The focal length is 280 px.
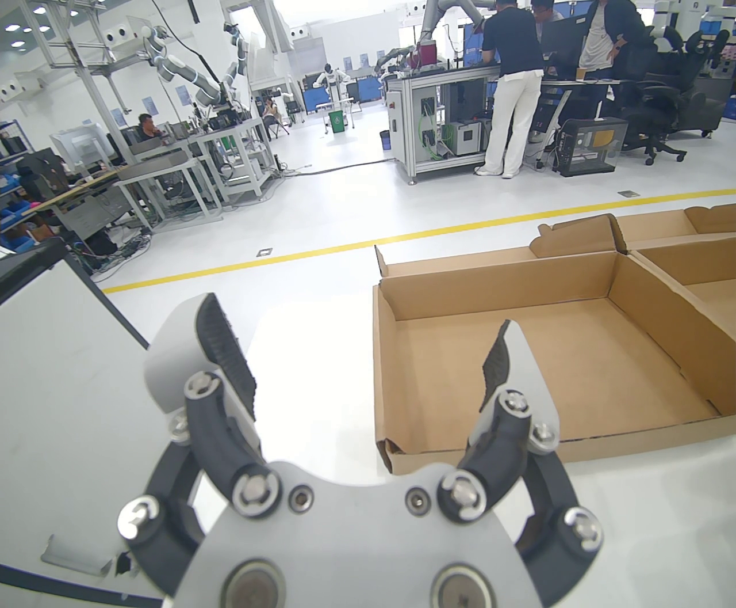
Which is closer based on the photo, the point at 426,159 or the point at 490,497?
the point at 490,497

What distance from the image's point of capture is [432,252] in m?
1.865

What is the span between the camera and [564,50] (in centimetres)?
213.4

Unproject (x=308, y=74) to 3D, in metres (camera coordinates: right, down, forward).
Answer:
(-1.026, -4.715, 5.349)

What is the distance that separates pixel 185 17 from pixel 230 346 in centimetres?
532.8

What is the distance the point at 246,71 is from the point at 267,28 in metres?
1.138

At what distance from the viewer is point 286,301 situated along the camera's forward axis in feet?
5.750

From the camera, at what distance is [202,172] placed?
3117mm

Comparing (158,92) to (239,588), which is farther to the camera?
(158,92)

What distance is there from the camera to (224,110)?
10.446 feet

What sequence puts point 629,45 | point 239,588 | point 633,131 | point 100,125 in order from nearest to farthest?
point 239,588
point 629,45
point 633,131
point 100,125

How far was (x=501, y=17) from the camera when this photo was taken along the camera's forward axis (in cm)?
197.9

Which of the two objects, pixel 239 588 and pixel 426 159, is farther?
pixel 426 159

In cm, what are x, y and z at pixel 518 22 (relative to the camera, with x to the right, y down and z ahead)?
(125.4, -224.7, 195.0)

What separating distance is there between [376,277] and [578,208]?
1.667m

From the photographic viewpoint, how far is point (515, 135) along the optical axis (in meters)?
2.453

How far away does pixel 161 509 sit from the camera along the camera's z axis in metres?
0.064

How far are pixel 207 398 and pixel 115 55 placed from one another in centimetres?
511.7

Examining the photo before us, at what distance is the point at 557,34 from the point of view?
6.961ft

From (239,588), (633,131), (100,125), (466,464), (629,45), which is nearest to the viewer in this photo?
(239,588)

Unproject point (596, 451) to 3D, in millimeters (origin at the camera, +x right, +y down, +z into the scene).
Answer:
(190, 115, 206)

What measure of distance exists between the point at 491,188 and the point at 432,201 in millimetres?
564

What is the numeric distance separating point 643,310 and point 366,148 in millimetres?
4718
